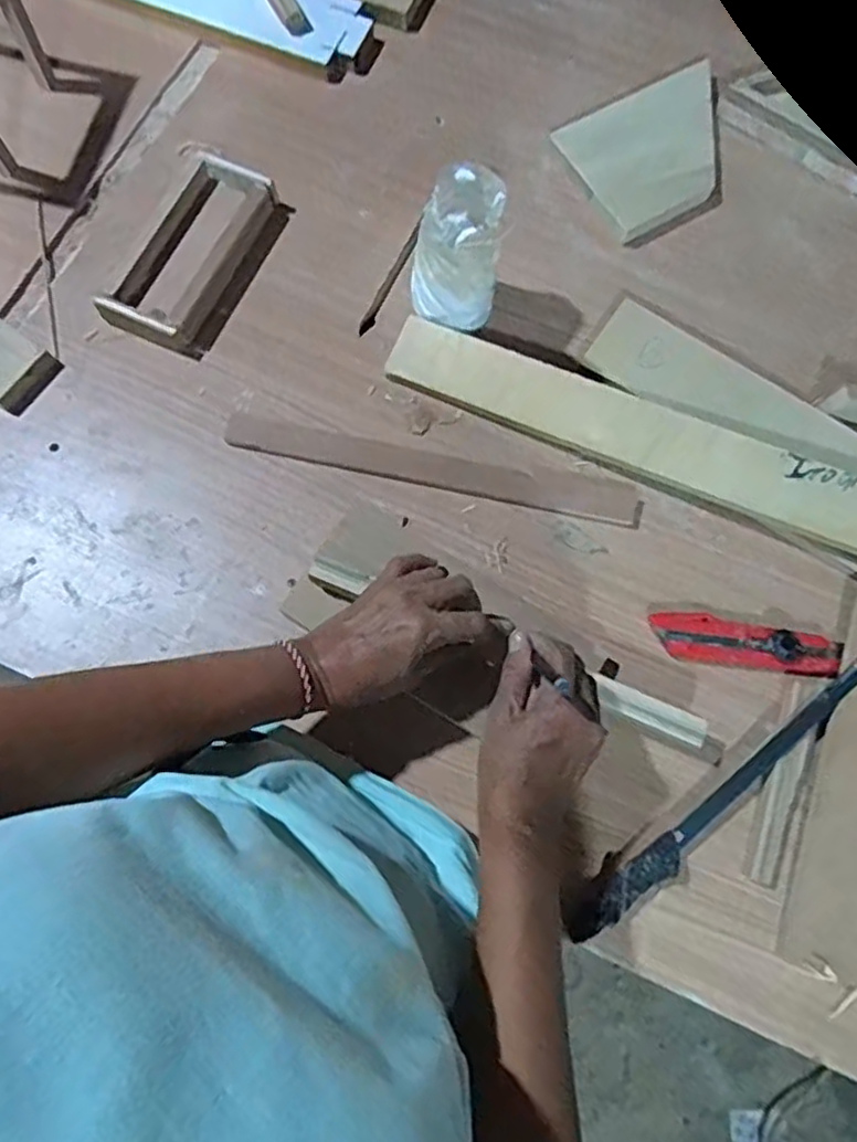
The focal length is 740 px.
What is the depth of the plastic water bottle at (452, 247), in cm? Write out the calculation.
Edges: (467, 162), (446, 328)
Physical size across the line of sight ~ 12.4 cm
Apparent size = sqrt((467 - 446)**2 + (328 - 162)**2) = 167 px
Distance = focal length * physical size / apparent size = 740 * 12.4 / 167 = 54.9 cm
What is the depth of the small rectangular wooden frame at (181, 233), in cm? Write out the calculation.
Edges: (232, 163), (142, 339)
Physical size across the line of sight ~ 15.4 cm
Apparent size = sqrt((232 - 142)**2 + (339 - 163)**2) = 198 px
Distance = focal length * physical size / apparent size = 740 * 15.4 / 198 = 57.6 cm
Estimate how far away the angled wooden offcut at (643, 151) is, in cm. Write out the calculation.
Edges: (552, 144), (711, 68)
Physical size across the line of sight ~ 15.1 cm
Apparent size = sqrt((711 - 552)**2 + (144 - 68)**2) = 176 px
Distance = focal length * physical size / apparent size = 740 * 15.1 / 176 = 63.5 cm
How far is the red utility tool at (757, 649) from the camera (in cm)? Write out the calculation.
Edges: (651, 630), (842, 655)
Physical size across the line of sight ~ 13.7 cm
Apparent size = sqrt((842 - 651)**2 + (655 - 630)**2) = 193 px
Distance = focal length * physical size / apparent size = 740 * 13.7 / 193 = 52.5 cm
